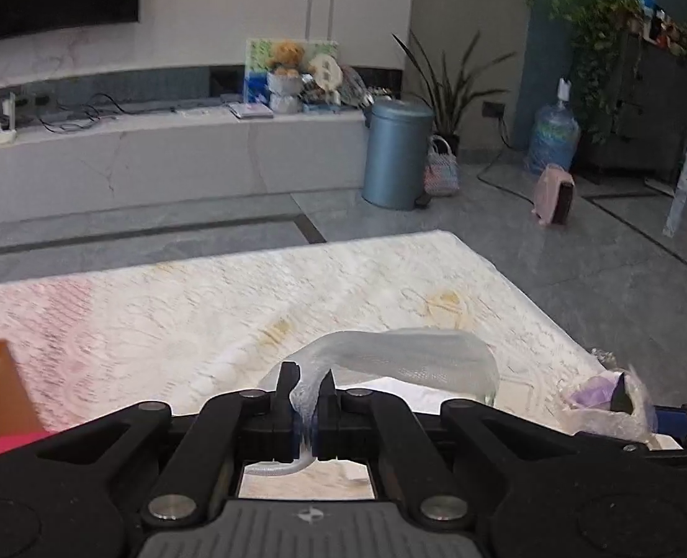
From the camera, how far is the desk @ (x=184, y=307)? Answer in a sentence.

From the look of it, the desk @ (x=184, y=307) is 0.5 m from the camera.

